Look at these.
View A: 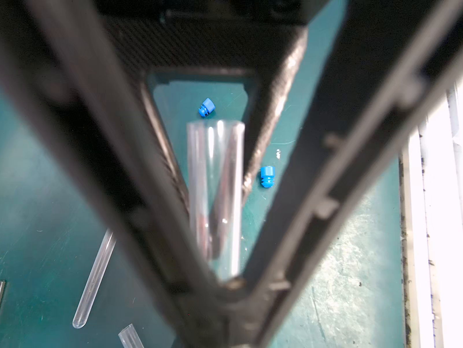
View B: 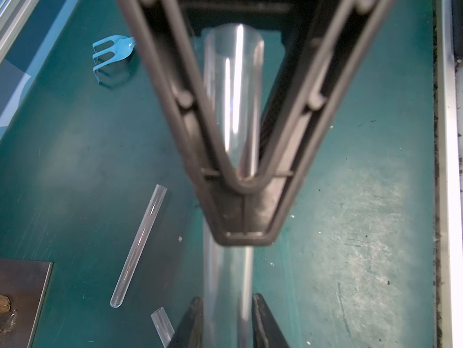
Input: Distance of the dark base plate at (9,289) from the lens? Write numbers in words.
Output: twenty-five centimetres
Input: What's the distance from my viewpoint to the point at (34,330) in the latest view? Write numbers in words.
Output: twenty-three centimetres
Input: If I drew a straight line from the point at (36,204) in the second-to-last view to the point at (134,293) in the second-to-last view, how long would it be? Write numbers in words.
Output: nineteen centimetres
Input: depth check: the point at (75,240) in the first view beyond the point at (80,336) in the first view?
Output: yes
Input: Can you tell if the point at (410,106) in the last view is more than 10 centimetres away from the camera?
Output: yes
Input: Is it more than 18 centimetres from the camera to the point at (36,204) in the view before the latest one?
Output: yes
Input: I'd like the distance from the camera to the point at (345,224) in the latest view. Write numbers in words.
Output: twenty-one centimetres
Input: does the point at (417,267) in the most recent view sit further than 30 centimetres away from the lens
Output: no
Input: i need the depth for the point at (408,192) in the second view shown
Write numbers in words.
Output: twenty-one centimetres
